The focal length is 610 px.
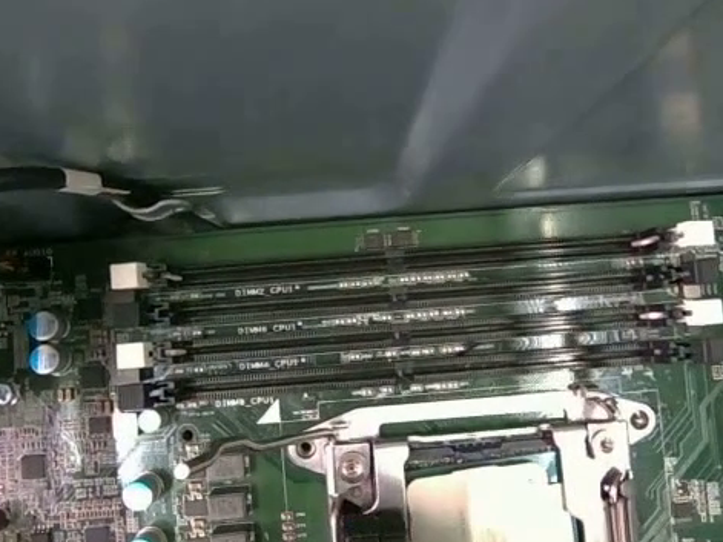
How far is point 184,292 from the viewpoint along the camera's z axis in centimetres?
16.6

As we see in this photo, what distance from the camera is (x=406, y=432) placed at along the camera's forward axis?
6.53 inches

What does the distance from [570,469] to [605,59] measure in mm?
113

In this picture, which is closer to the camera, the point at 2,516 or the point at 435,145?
the point at 435,145

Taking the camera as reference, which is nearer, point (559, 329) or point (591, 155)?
point (591, 155)

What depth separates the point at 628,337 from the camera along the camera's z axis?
0.172 m

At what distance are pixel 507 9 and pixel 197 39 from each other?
1.54 inches

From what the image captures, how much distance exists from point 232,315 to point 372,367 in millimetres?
41

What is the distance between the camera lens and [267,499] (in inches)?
6.44

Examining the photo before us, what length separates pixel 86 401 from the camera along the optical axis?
0.164m

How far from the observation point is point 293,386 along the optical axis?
0.548ft

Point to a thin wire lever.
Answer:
[211,456]

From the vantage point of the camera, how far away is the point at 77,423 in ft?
0.534

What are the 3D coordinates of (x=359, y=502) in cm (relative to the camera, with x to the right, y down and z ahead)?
(0.0, 6.2, 16.0)

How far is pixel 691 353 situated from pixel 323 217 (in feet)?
0.344

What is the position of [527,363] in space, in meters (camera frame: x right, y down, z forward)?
(0.046, 0.026, 0.170)

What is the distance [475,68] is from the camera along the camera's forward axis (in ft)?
0.303
